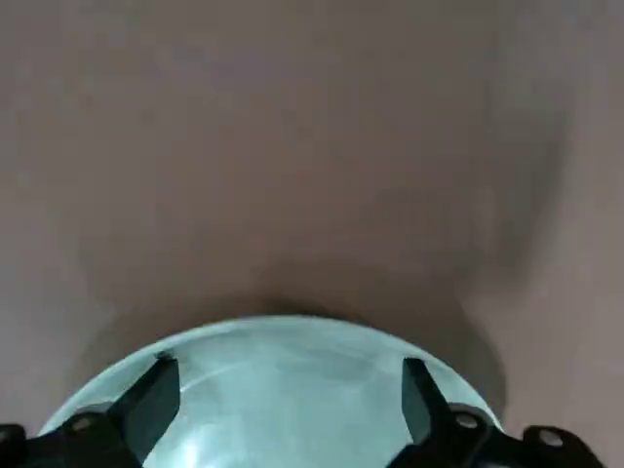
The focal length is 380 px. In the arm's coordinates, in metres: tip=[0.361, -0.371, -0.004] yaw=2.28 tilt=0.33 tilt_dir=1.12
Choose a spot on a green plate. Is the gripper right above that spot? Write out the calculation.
Green plate: at (284, 391)
Spot straight below the gripper: (293, 362)
Offset right in the image: about -0.004 m
Offset up in the image: about -0.009 m
Image right, in the arm's axes = (cos(yaw), sin(yaw)) = (cos(2.28), sin(2.28)) = (-0.651, 0.759)
Image up, in the arm's axes = (-sin(yaw), cos(yaw)) = (-0.759, -0.651)
Move = offset right * image right + offset up * image up = -0.004 * (-0.651, 0.759) + (-0.009) * (-0.759, -0.651) = (0.009, 0.003) m
New position = tip + move = (0.361, -0.371) + (0.009, 0.003) = (0.370, -0.368) m
Length of the move = sqrt(0.009^2 + 0.003^2) = 0.009 m
Lined up (within 0.02 m)? 0.009 < 0.02, so yes
